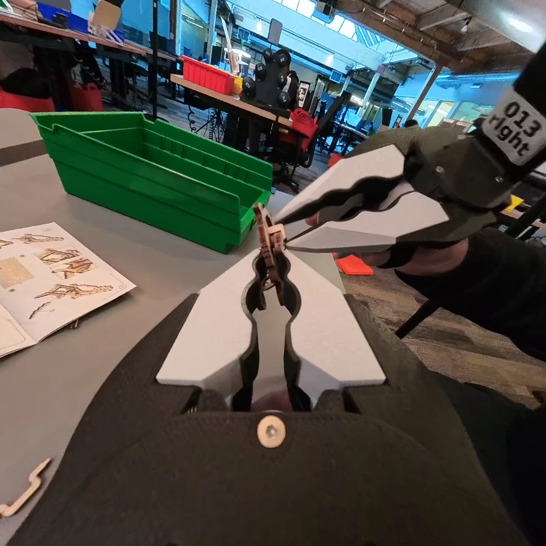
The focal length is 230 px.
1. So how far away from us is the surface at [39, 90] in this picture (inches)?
72.6 in
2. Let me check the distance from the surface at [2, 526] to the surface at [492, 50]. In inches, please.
326.9 in
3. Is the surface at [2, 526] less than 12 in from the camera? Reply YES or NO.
YES
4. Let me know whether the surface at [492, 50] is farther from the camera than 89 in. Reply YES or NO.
YES
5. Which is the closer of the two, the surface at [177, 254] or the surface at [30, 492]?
The surface at [30, 492]
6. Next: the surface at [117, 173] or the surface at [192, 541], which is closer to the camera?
The surface at [192, 541]
